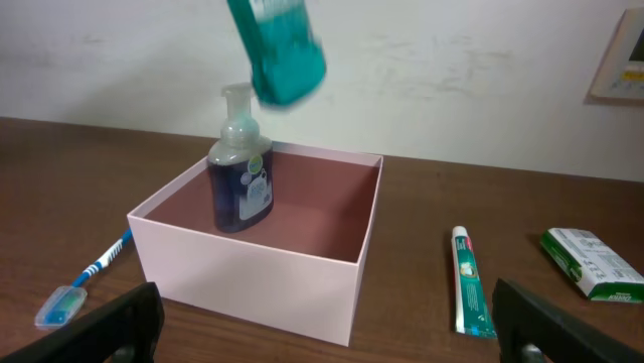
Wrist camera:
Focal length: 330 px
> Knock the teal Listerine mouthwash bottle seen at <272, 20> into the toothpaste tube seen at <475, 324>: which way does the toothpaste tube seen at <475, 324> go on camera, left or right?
Right
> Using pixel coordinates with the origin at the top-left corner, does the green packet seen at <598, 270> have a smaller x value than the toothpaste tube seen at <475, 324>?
No
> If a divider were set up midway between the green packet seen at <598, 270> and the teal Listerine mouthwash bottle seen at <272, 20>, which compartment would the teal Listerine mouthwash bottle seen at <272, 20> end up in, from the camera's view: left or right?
Left
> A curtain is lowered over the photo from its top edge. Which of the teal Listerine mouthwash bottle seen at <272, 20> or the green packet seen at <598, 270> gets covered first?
The teal Listerine mouthwash bottle
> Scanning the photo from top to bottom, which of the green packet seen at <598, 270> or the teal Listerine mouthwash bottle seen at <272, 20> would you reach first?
The teal Listerine mouthwash bottle
